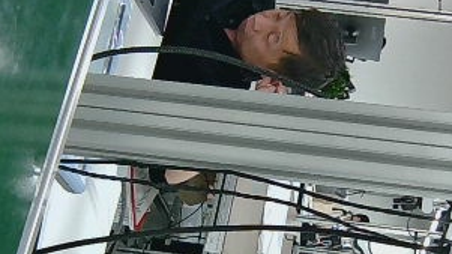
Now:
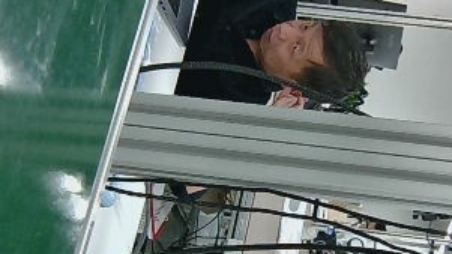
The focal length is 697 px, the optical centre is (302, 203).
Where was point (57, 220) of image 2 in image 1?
[5, 198]
